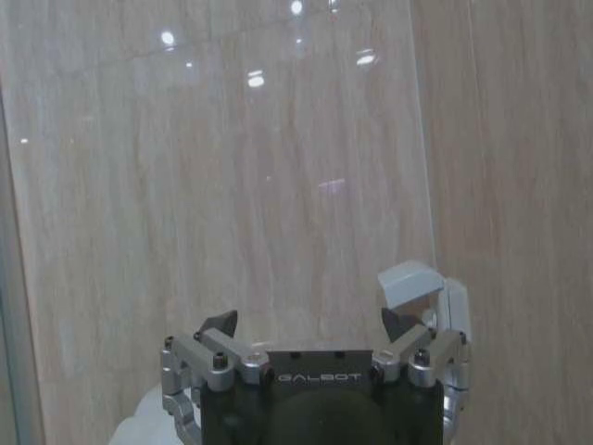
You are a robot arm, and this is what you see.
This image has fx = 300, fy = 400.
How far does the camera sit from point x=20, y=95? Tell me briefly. Point x=20, y=95 is at a depth of 728 millimetres.
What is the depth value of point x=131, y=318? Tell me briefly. From the lens, point x=131, y=318 is about 668 millimetres away.
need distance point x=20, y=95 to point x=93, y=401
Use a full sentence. The vector from point x=20, y=95 to point x=93, y=401 has a length of 578 millimetres.
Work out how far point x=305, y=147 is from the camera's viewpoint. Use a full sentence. In this image, the depth of point x=305, y=147 is roughly 630 millimetres.
